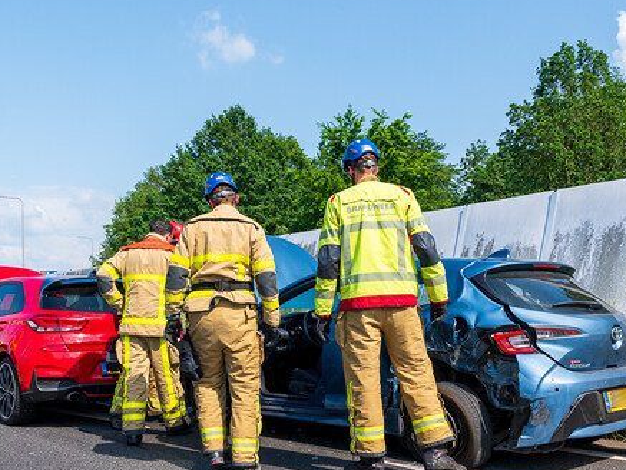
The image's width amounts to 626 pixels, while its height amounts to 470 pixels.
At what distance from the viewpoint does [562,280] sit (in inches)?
236

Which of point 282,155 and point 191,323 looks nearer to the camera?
point 191,323

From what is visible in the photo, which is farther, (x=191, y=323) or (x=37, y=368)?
(x=37, y=368)

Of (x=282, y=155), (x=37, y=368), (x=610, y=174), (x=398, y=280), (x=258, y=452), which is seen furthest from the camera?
(x=282, y=155)

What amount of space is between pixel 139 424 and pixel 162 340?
0.76 m

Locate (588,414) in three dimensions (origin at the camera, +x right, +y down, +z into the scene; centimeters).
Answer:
(173, 113, 530)

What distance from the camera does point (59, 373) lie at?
312 inches

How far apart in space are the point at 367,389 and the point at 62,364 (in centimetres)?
394

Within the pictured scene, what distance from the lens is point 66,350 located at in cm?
800

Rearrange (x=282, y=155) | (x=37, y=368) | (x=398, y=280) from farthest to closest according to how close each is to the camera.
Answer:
1. (x=282, y=155)
2. (x=37, y=368)
3. (x=398, y=280)

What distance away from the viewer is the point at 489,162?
65755mm

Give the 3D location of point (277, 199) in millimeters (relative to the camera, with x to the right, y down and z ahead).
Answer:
(-2295, -2227, 53080)

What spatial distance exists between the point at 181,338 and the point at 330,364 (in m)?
1.36

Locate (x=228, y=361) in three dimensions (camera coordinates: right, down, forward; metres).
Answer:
(-0.58, 0.87, 5.69)

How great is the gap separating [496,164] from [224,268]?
57.1 meters

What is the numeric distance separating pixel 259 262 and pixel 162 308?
1621 millimetres

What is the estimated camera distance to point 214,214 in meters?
5.88

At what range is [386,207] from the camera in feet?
17.4

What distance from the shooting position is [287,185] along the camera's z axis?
54.9 m

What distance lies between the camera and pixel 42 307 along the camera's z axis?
8206mm

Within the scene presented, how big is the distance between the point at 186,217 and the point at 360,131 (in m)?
17.4

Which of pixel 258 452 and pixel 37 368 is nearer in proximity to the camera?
pixel 258 452

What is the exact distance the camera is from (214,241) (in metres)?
5.80
